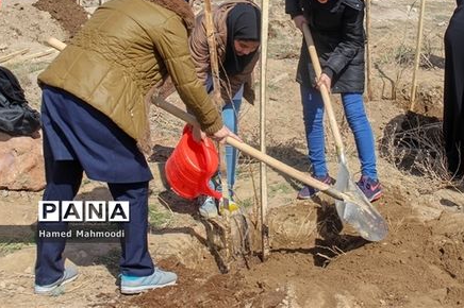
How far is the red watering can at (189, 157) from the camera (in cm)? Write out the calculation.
Edge pixels: (189, 125), (189, 199)
Actual span ≈ 37.6 cm
Span in pixels = 199 − 125 = 74 px
Focal length ≈ 700 px
Distance from the camera = focal length × actual span ÷ span in pixels = 700 × 37.6 ÷ 74 = 355.7 cm
